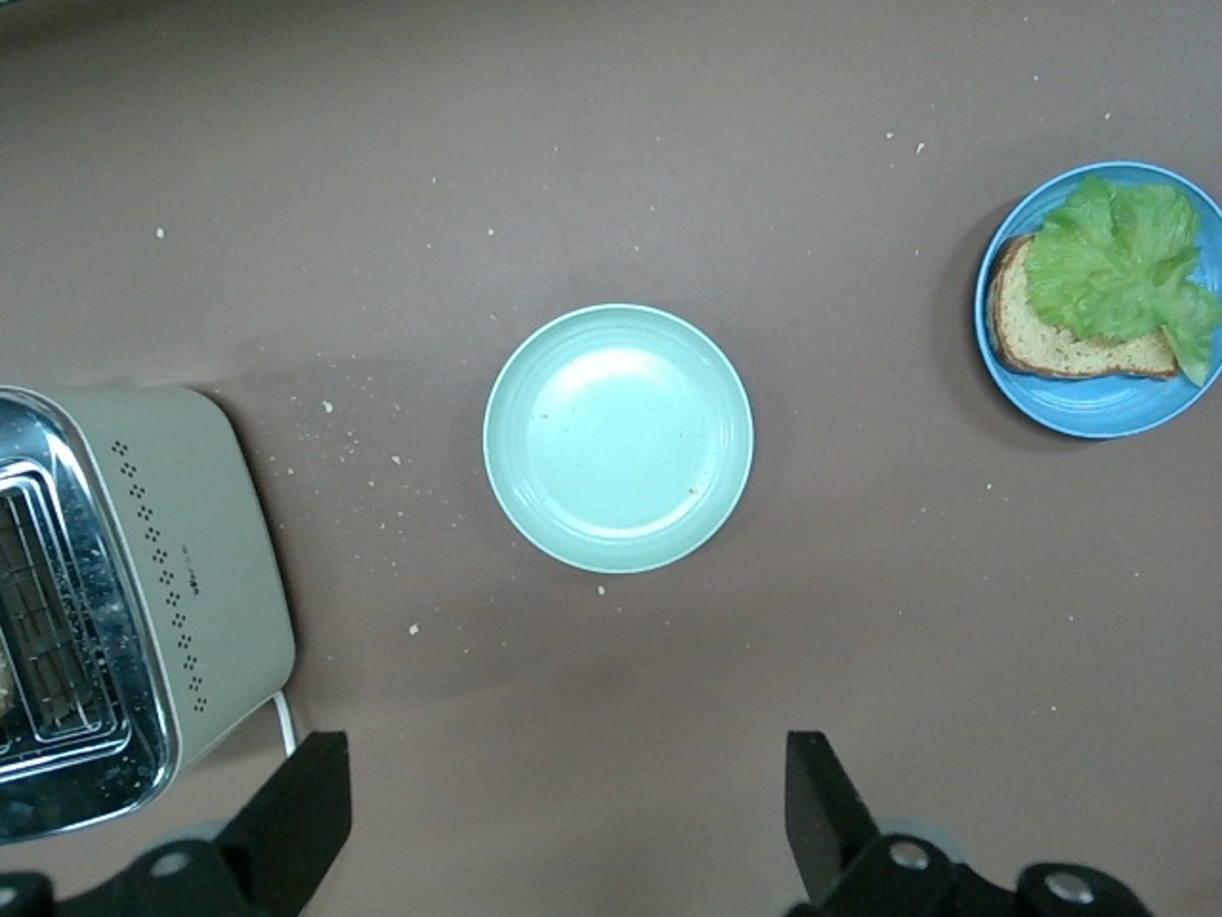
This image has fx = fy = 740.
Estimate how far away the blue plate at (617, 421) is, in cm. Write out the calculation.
Actual size: about 19.7 cm
Edge pixels: (558, 558), (678, 319)
Apparent size = sqrt((678 - 558)^2 + (558 - 319)^2) = 267 px
Distance = focal length * actual size / apparent size = 740 * 19.7 / 267 = 54.6 cm
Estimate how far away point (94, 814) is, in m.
0.404
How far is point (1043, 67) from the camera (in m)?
0.538
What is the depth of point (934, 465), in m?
0.568
